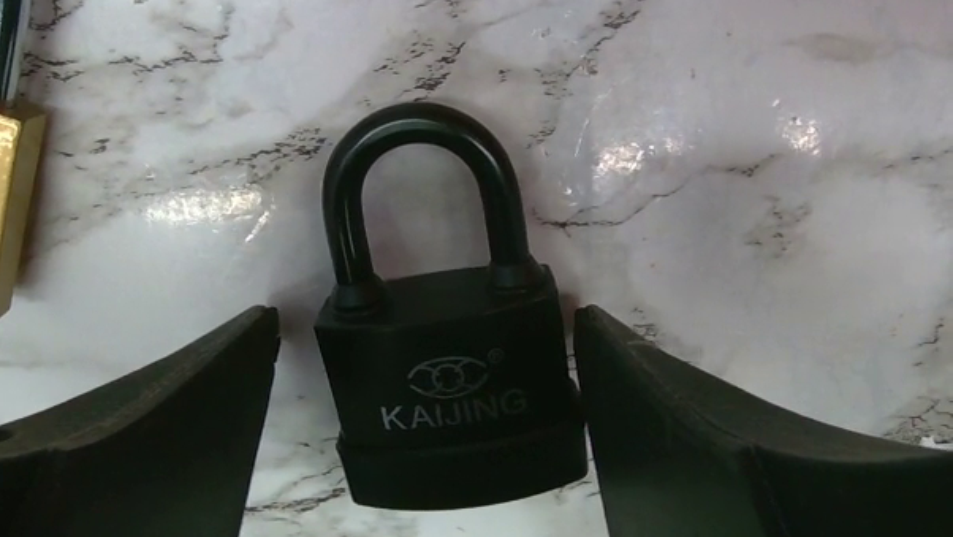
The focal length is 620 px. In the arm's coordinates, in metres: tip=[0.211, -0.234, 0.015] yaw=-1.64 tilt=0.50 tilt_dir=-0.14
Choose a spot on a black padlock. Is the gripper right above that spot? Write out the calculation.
Black padlock: at (458, 401)
Where the gripper would land: (424, 320)
Error right in the picture ≈ 0.007 m
Error up in the picture ≈ -0.006 m
Picture right, in the arm's axes = (cos(yaw), sin(yaw)) = (cos(-1.64), sin(-1.64)) = (-0.069, -0.998)
Picture up, in the arm's axes = (-sin(yaw), cos(yaw)) = (0.998, -0.069)
Move = error right × picture right + error up × picture up = 0.007 × (-0.069, -0.998) + (-0.006) × (0.998, -0.069) = (-0.006, -0.007) m
Goal = tip + move = (0.211, -0.234) + (-0.006, -0.007) = (0.205, -0.241) m
Distance to move = √((-0.006)² + (-0.007)²) = 0.009 m
Lined up (within 0.02 m)? 0.009 < 0.02, so yes
